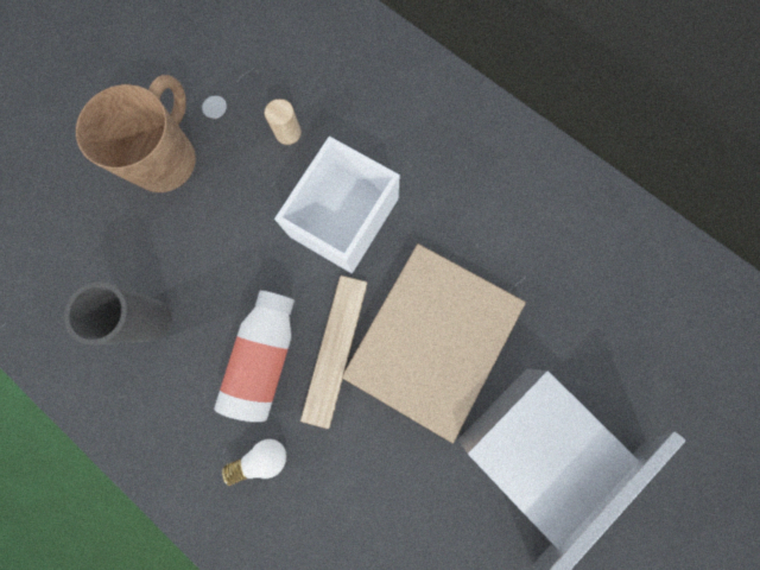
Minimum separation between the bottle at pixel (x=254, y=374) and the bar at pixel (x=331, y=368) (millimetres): 27
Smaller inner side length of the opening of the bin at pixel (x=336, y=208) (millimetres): 60
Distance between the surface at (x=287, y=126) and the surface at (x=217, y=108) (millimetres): 90
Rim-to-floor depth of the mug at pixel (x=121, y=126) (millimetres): 56
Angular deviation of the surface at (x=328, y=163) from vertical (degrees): 0
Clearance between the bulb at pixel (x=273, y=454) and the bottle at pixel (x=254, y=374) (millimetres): 17
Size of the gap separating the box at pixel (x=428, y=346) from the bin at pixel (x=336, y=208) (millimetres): 39
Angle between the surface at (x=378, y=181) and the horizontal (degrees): 90
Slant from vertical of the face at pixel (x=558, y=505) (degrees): 90
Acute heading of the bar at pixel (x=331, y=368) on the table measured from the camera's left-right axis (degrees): 76
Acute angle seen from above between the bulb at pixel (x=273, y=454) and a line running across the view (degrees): 22
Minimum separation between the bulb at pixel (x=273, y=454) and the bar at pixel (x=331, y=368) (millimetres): 24
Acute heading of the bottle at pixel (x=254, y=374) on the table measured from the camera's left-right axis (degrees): 75
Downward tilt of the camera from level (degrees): 81
